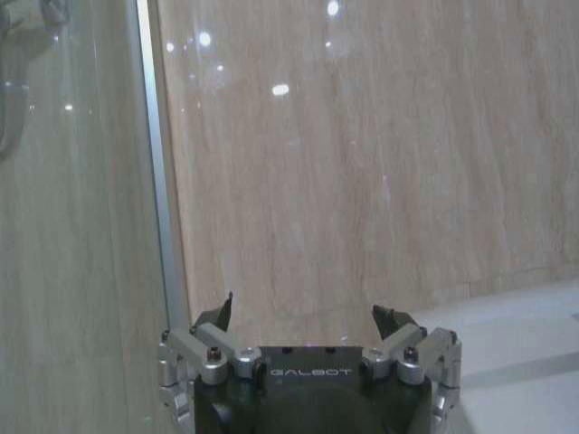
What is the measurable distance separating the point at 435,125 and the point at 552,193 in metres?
0.247

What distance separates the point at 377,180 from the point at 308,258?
186mm

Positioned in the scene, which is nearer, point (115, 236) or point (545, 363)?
point (545, 363)

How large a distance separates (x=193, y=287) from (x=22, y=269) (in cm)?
36.3

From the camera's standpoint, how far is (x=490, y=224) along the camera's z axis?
57.8 centimetres

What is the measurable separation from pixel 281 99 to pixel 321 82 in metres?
0.091

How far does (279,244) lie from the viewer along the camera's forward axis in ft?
2.007

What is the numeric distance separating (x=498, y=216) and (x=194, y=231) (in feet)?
2.047

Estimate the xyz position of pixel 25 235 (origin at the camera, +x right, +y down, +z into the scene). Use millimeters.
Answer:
(-562, 21, 622)

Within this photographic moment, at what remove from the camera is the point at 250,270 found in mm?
613

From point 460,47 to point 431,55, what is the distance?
64mm

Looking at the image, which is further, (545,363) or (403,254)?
(403,254)

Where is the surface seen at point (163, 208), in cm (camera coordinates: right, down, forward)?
(-25.6, -2.1, 58.9)

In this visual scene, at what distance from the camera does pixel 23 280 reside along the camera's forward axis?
2.029 feet

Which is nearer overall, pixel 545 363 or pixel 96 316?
pixel 545 363

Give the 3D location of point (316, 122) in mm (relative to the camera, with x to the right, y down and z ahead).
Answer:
(54, -160, 627)

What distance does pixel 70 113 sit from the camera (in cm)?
62.5

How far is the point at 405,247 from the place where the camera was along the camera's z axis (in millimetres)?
586

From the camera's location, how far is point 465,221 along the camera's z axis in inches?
22.89

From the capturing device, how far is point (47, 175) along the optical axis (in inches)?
24.48

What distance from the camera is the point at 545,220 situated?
22.52 inches
